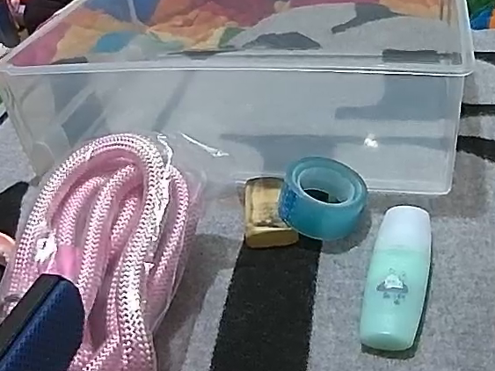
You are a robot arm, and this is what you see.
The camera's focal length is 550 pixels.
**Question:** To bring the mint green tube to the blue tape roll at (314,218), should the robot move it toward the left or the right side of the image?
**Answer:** left

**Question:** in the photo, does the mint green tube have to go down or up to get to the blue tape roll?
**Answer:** up

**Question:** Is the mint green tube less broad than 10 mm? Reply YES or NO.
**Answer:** NO

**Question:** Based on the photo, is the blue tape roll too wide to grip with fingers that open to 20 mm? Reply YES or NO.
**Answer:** YES

